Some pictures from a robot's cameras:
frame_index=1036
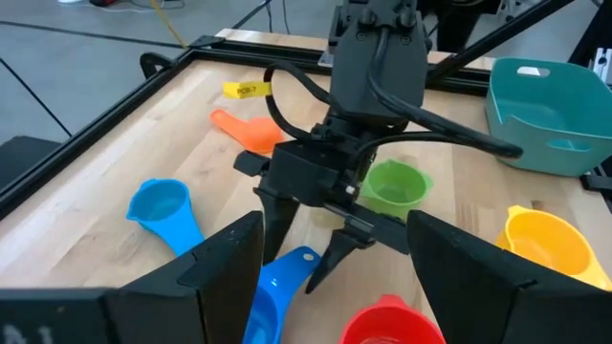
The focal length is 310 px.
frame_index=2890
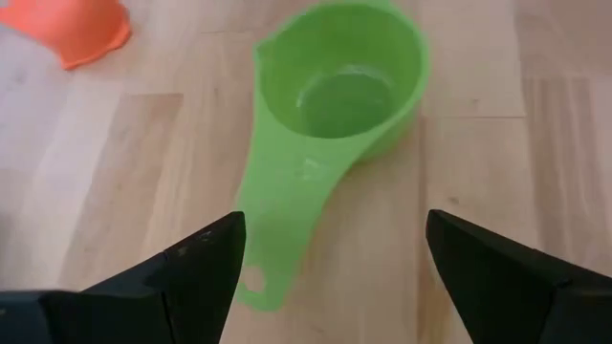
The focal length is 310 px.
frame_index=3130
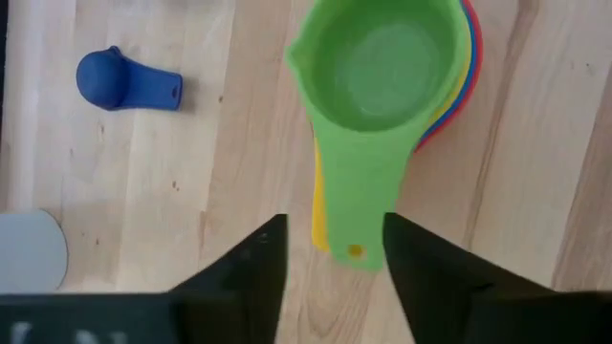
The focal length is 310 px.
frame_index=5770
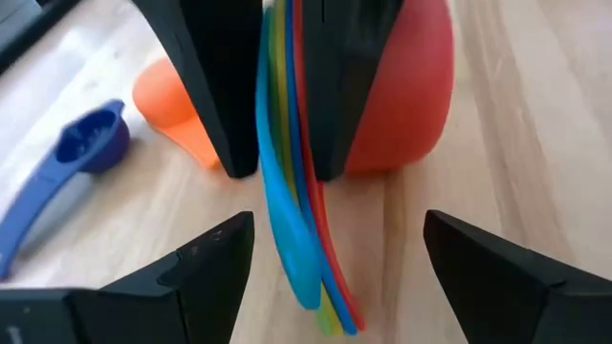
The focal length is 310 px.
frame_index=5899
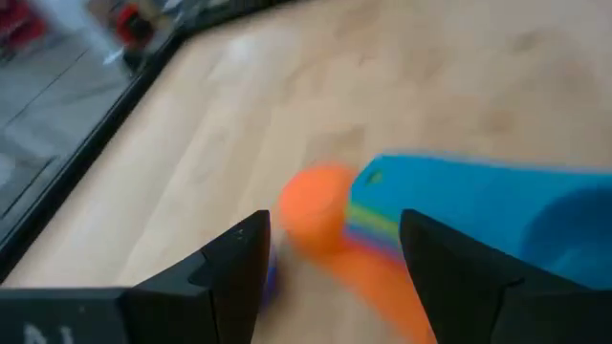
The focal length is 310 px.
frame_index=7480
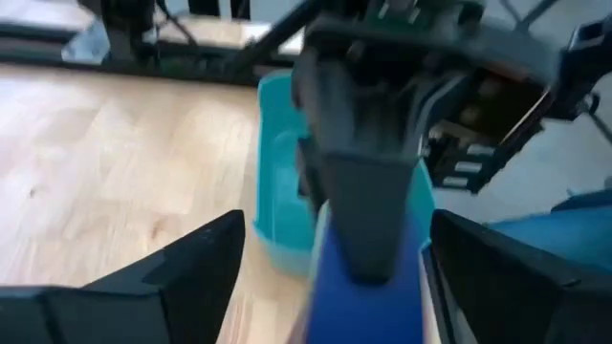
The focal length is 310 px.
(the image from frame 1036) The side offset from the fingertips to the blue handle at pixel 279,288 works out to 0.035 meters left.
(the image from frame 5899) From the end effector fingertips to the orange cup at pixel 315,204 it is 0.071 meters.
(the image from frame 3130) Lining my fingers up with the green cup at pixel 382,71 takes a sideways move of 0.026 meters right.
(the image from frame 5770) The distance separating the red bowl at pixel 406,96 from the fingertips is 0.051 meters.
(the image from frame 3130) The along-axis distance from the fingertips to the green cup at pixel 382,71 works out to 0.061 meters.
